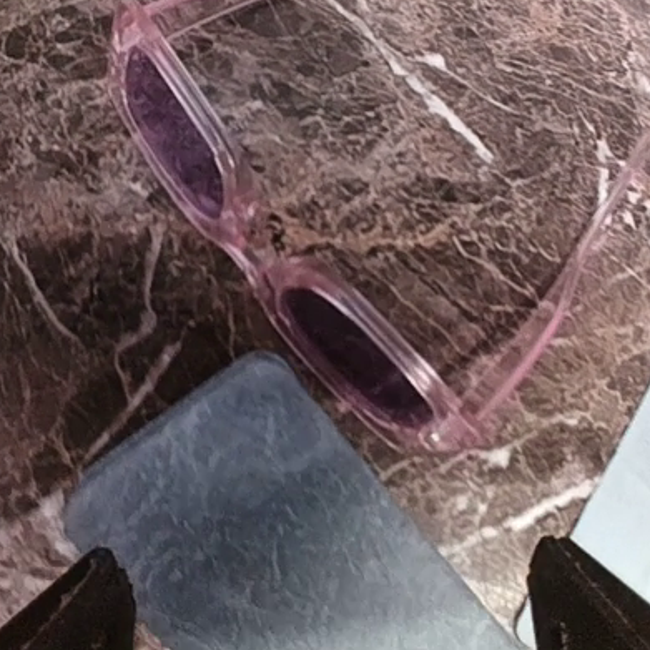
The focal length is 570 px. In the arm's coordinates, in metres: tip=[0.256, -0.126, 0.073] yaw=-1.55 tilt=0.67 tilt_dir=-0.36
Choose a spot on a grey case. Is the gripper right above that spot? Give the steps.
Grey case: pixel (273, 557)
Spot straight below the gripper: (296, 539)
Error right in the image ≈ -0.005 m
Error up in the image ≈ -0.005 m
Image right, in the arm's axes = (cos(yaw), sin(yaw)) = (cos(-1.55), sin(-1.55)) = (0.021, -1.000)
Image up, in the arm's axes = (-sin(yaw), cos(yaw)) = (1.000, 0.021)
Move = error right × image right + error up × image up = -0.005 × (0.021, -1.000) + (-0.005) × (1.000, 0.021) = (-0.005, 0.005) m
Target = tip + move = (0.256, -0.126) + (-0.005, 0.005) = (0.251, -0.121) m
Length of the move = √((-0.005)² + 0.005²) = 0.007 m
Lined up (within 0.02 m)? 0.007 < 0.02, so yes
